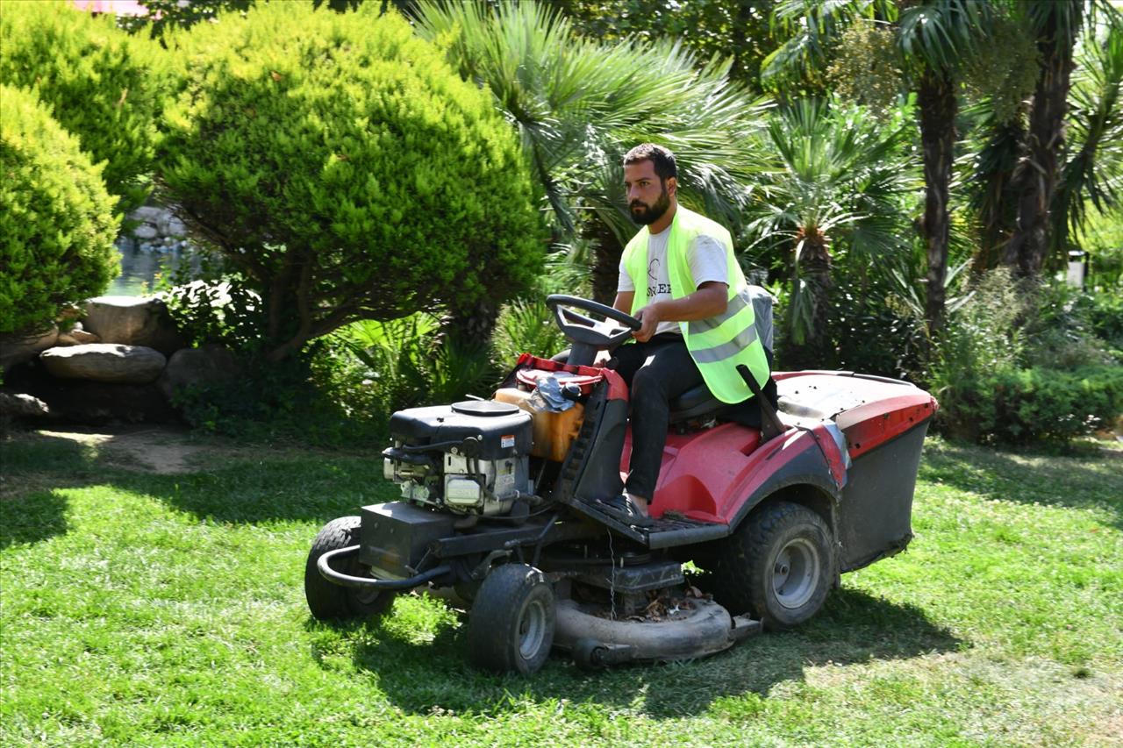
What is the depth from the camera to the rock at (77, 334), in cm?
986.7
